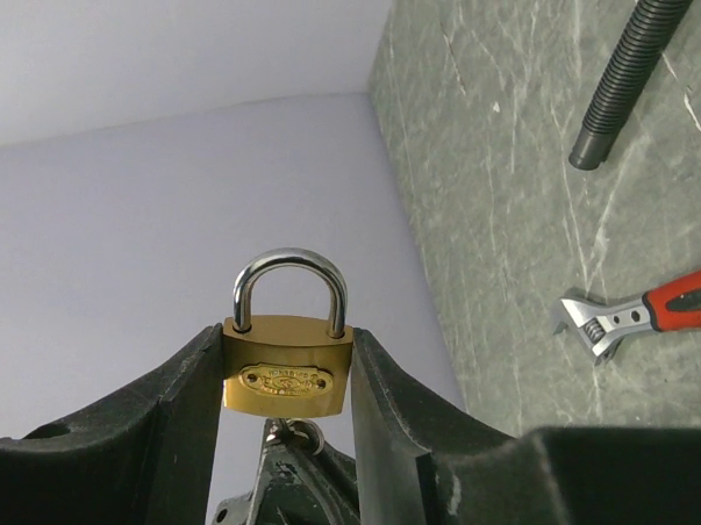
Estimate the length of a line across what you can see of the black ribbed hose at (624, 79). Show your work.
Real size ~ 2.7 cm
Edge pixels: (606, 69), (641, 88)
Size in pixels = sqrt((641 - 606)**2 + (88 - 69)**2) = 40 px
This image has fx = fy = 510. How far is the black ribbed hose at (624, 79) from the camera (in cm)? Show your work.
Distance = focal length * real size / size in pixels = 510 * 2.7 / 40 = 34.4 cm
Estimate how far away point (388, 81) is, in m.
0.788
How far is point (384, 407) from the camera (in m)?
0.087
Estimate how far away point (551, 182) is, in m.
0.452
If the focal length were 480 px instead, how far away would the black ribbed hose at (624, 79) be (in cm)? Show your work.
Distance = focal length * real size / size in pixels = 480 * 2.7 / 40 = 32.4 cm
